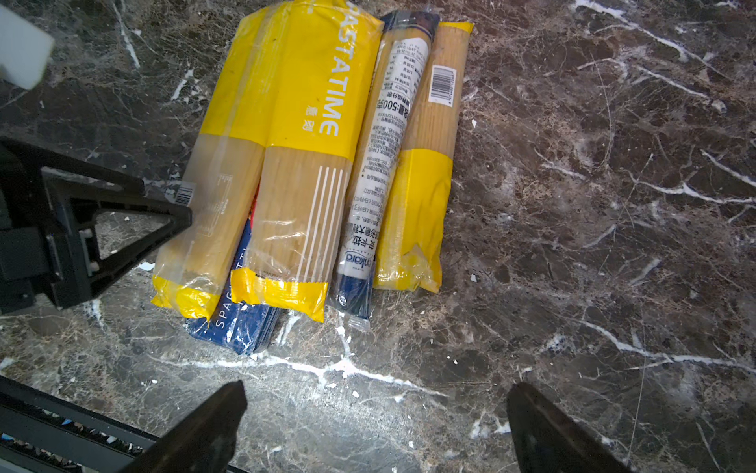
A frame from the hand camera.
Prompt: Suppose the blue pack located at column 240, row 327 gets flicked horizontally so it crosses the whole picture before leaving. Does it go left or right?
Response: right

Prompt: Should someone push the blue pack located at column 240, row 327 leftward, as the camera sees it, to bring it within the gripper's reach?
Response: no

